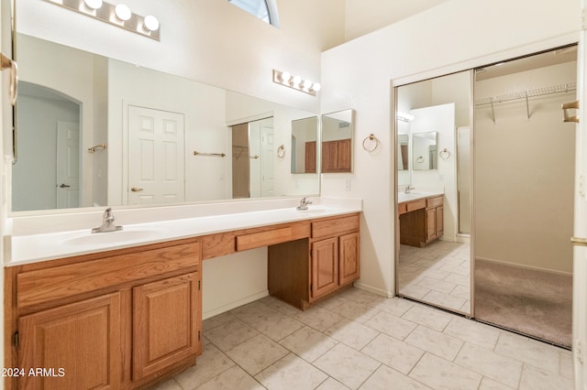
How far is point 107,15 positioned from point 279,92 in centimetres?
143

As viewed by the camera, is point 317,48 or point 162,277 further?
point 317,48

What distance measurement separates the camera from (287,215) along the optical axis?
227 centimetres

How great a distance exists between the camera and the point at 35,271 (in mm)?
1053

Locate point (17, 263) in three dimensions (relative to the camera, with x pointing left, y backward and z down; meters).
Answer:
(1.02, -1.00, 0.25)

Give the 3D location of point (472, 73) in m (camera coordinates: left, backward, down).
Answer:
(-1.39, -2.10, -0.94)

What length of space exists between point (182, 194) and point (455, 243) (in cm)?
230

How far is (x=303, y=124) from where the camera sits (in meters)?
2.93

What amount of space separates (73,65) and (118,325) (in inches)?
58.9

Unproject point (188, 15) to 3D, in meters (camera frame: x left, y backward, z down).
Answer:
(0.77, -1.98, -1.32)

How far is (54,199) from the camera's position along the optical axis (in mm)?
1529

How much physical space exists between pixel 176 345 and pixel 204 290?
694 mm

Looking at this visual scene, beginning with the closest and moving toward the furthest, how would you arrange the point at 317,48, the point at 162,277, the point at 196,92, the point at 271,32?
the point at 162,277 → the point at 196,92 → the point at 271,32 → the point at 317,48

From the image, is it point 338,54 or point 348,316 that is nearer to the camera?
point 348,316

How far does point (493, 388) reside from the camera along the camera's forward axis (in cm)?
144

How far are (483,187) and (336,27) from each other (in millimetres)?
2451

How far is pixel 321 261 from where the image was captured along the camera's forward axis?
234cm

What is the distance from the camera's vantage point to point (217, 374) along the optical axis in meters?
1.55

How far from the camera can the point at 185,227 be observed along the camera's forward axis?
1.69 metres

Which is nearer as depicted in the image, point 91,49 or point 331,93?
point 91,49

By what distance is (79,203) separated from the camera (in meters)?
1.61

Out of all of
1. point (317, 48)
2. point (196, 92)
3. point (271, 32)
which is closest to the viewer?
point (196, 92)

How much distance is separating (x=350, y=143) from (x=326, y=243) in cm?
110
